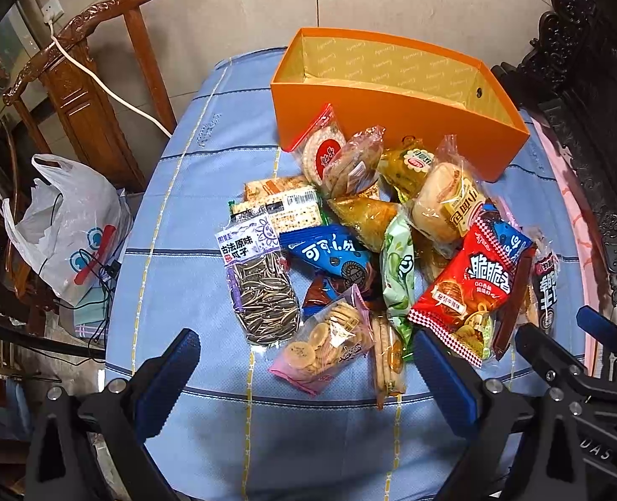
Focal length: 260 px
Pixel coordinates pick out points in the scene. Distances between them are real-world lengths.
What distance is there between the spot at pixel 308,389 and the spot at pixel 349,328?
2.7 inches
Tell me the distance from the viewpoint to the spot at pixel 393,109.
10.1 inches
Let me know the depth of the spot at pixel 308,389.
8.3 inches
